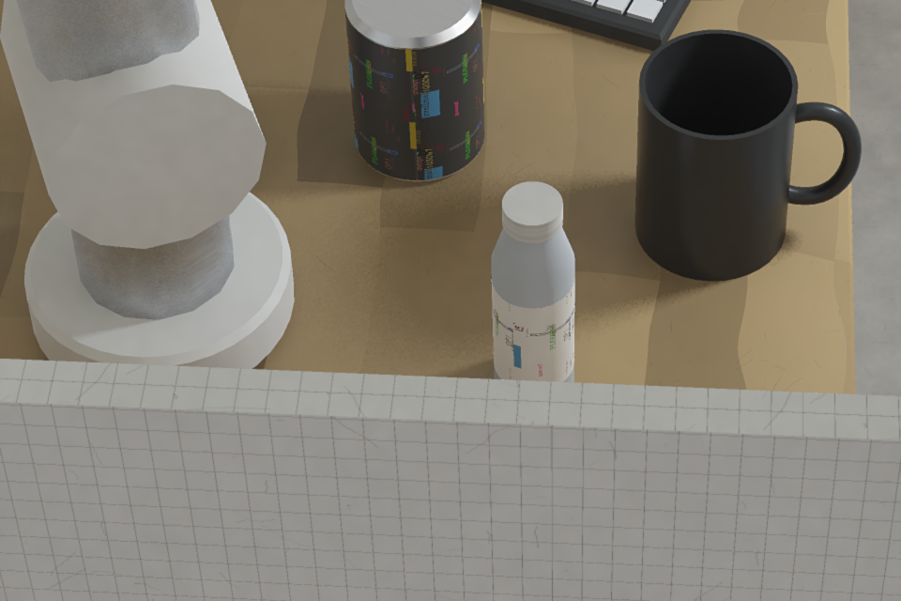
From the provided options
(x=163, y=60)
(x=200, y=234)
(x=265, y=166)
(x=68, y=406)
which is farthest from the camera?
(x=265, y=166)

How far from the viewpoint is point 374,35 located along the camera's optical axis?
1539 mm

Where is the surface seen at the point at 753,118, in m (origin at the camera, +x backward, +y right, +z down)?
(-1.569, 0.165, -0.099)

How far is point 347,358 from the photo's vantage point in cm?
153.1

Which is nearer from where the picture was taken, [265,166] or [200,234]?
[200,234]

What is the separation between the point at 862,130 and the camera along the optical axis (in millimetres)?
2868

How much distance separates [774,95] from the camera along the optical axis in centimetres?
154.2

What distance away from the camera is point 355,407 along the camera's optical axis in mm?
1014

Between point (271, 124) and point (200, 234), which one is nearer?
point (200, 234)

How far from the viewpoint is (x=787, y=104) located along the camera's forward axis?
1495mm

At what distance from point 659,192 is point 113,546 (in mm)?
529

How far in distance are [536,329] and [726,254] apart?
143mm

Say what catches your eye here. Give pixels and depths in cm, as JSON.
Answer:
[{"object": "can", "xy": [417, 84], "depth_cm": 155.5}, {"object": "mug", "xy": [725, 179], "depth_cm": 150.2}]

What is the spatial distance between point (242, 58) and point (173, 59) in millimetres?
310

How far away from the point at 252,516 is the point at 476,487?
0.086 meters

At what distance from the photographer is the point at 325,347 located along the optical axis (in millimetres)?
1536

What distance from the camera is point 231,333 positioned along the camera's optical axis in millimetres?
1498

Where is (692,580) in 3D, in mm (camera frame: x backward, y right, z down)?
(-1067, 90, 104)
